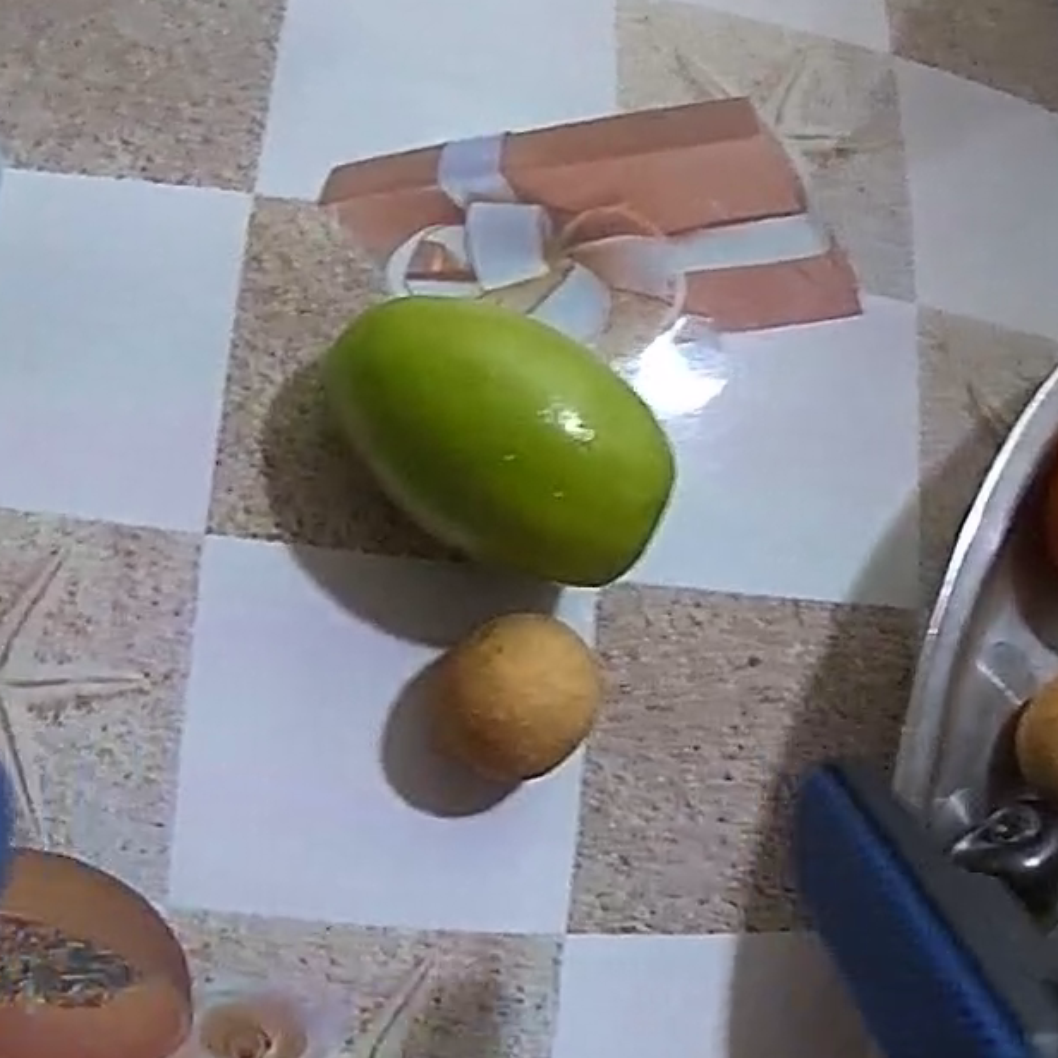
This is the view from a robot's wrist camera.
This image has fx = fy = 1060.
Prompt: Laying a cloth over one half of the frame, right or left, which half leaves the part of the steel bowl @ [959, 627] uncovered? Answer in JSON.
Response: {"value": "left"}

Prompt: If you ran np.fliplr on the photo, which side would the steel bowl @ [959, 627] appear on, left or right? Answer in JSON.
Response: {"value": "left"}

